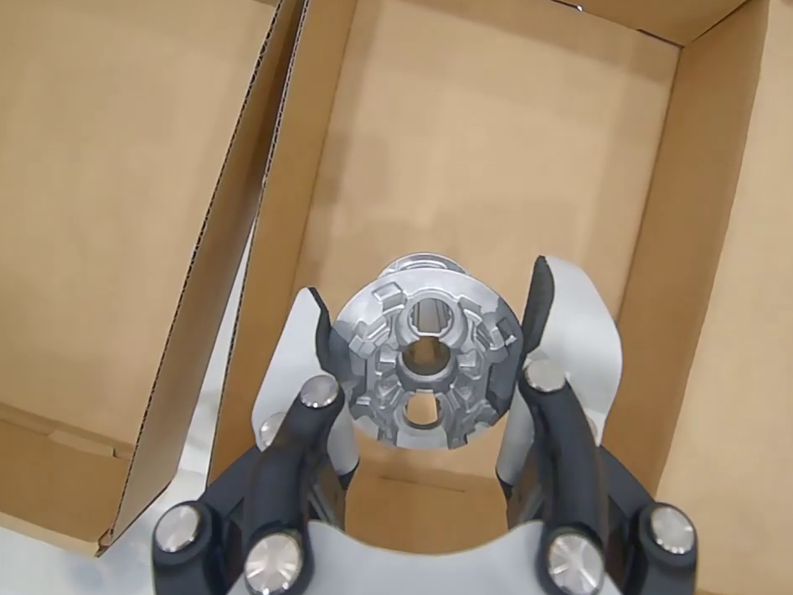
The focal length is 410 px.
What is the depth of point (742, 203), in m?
0.19
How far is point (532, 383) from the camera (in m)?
0.08
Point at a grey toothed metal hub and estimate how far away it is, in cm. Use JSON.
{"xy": [428, 330], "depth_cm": 11.6}
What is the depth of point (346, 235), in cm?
23.9
